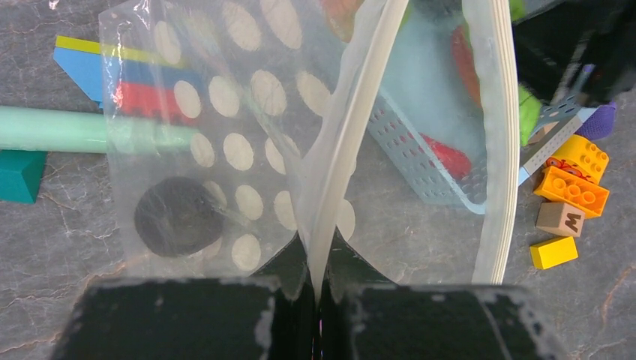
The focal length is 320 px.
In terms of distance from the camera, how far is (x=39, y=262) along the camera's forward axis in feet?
0.864

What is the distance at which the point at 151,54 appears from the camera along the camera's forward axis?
272 mm

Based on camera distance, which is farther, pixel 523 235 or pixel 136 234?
pixel 523 235

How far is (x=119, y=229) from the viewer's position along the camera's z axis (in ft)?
0.911

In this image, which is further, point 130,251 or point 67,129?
point 130,251

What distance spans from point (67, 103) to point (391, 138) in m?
0.286

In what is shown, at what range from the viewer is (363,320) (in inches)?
1.24

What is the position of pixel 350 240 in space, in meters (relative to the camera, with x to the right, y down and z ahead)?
(0.027, 0.059, 0.322)

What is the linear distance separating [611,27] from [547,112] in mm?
169

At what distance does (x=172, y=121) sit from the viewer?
0.892ft

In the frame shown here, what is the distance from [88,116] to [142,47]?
7.2 cm

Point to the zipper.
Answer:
(499,150)

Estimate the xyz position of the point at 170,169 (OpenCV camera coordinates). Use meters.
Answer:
(-0.132, -0.010, 0.279)

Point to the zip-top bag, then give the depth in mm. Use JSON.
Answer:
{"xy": [225, 150], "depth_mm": 261}

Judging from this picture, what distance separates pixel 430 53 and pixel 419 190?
142 millimetres

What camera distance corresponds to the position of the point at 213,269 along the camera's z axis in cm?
27.6

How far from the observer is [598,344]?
1.222 feet

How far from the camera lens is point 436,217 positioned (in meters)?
0.342

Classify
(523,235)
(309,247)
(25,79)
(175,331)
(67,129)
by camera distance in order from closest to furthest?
(175,331) < (309,247) < (67,129) < (25,79) < (523,235)
